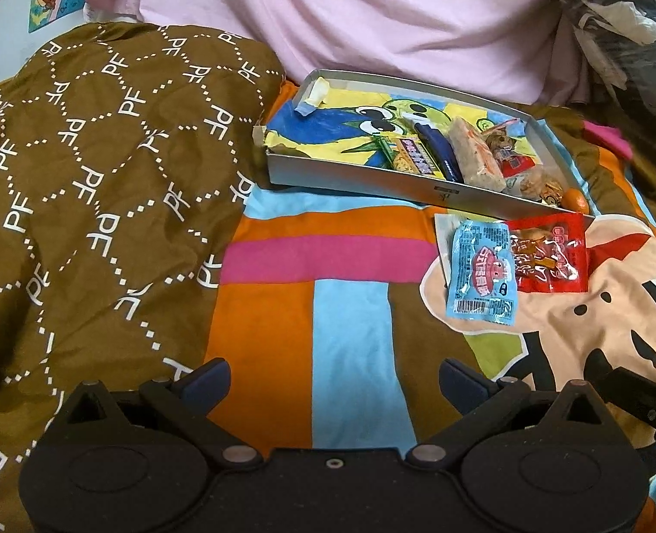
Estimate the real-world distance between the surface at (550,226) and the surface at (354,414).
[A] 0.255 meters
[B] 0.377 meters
[A] 0.255 meters
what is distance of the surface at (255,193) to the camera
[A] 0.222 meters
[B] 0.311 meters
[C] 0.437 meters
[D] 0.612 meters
[B] 0.311 meters
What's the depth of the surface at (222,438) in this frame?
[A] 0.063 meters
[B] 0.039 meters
[A] 0.063 meters
